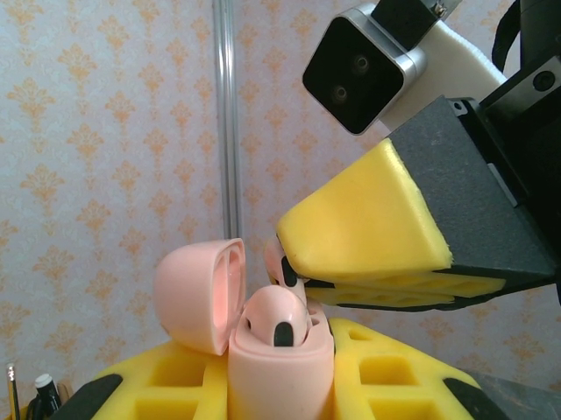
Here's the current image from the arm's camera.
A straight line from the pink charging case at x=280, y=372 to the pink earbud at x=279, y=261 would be 0.04 m long.
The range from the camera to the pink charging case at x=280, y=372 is 0.06 m.
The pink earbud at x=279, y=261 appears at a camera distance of 0.09 m.
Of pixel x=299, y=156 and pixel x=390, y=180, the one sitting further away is pixel x=299, y=156.
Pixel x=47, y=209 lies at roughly 0.52 m from the camera.
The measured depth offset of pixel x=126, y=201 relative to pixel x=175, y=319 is 0.57 m.
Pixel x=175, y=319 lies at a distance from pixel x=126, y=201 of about 0.62 m.
